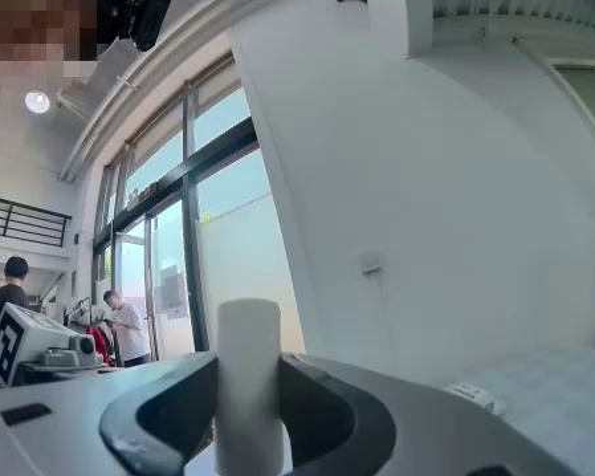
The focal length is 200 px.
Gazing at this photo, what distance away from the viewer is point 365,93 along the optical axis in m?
1.121

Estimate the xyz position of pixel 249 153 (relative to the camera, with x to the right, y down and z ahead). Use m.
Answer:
(-0.407, -0.779, 1.729)

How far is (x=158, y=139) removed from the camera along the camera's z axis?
2.462 m

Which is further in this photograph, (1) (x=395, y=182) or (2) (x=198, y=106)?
(2) (x=198, y=106)

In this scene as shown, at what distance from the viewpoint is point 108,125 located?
242.5 centimetres

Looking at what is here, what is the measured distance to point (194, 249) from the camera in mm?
1606

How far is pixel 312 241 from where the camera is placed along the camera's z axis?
1.010m

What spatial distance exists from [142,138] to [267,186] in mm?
3037

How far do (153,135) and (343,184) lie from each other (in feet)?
10.780

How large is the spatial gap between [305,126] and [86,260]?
387.6 cm

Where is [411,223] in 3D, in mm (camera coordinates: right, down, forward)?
(520, -72, 895)

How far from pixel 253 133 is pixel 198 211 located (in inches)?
34.94

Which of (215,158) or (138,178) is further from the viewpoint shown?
(138,178)

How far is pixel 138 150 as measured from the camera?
2.672 meters

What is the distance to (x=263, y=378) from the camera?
8.4 centimetres

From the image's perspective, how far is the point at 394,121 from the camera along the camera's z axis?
1027mm

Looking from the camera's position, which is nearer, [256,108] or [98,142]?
[256,108]

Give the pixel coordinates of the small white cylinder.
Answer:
(249, 352)
